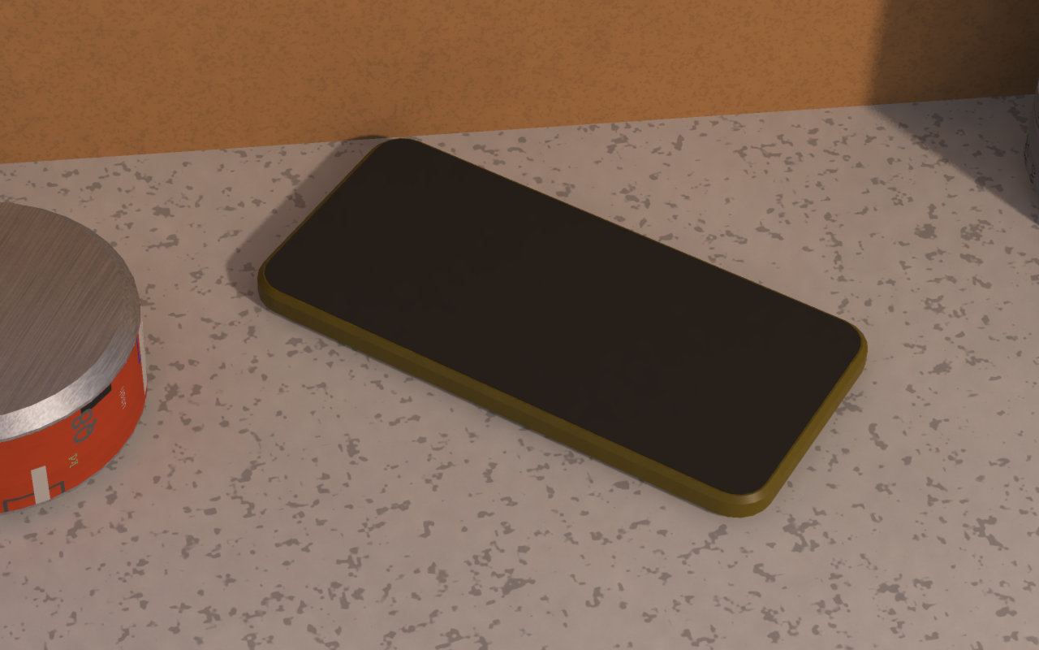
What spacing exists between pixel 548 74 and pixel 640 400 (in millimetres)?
117

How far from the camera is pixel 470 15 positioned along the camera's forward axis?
29.13 inches

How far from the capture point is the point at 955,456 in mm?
689

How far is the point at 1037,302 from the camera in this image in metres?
0.73

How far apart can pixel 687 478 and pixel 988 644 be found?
3.31 inches

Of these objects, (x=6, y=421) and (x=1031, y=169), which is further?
(x=1031, y=169)

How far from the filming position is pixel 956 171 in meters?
0.77

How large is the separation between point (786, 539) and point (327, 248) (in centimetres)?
15.0

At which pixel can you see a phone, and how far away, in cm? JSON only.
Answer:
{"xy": [567, 324], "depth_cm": 70.6}

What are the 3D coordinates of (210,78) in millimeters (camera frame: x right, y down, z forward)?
(-85, -68, 743)

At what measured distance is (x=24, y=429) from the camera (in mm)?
643

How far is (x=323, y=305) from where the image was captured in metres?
0.71

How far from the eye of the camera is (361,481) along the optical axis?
0.68m

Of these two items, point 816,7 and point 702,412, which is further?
point 816,7

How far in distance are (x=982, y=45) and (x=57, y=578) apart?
308 mm

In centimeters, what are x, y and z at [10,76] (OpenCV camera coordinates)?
(-13.9, -6.8, 73.3)

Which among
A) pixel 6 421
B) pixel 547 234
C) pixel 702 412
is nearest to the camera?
pixel 6 421

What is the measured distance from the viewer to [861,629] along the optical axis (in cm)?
64.8
